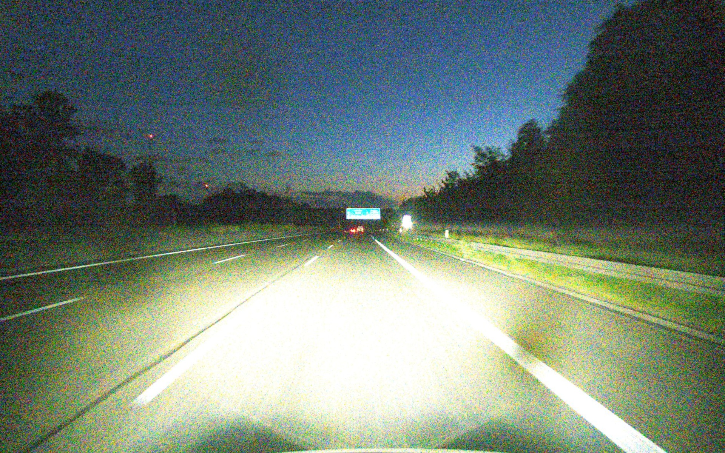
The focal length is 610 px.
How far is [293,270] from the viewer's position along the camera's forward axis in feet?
65.9

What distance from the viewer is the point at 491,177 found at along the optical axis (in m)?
37.9

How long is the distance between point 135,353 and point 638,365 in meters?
5.76

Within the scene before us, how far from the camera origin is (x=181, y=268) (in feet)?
66.2

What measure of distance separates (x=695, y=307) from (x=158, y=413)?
28.2 ft

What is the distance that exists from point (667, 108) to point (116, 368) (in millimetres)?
17648

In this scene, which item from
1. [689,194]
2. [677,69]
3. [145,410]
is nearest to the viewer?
[145,410]

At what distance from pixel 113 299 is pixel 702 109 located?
13.9 metres

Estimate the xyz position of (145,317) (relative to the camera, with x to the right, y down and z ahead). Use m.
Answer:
(-3.55, 1.44, 9.70)

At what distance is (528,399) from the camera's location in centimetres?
553

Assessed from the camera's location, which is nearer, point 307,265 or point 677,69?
point 677,69

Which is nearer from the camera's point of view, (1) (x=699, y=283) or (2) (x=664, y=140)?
(1) (x=699, y=283)

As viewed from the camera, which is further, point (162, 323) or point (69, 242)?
point (69, 242)

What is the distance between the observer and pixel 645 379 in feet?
20.6

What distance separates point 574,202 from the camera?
23225mm

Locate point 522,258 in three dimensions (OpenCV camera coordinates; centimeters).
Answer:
(530, 115, 2092)

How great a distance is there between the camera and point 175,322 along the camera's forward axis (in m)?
9.23

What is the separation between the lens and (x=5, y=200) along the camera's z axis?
7065 centimetres

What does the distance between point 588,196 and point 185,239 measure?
78.2 ft

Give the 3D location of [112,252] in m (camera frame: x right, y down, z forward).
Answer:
(-10.58, 1.17, 25.24)

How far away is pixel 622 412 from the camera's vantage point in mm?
5165

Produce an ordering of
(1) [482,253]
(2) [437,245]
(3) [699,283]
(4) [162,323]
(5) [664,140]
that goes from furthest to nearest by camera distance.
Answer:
(2) [437,245], (1) [482,253], (5) [664,140], (3) [699,283], (4) [162,323]

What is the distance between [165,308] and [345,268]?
434 inches
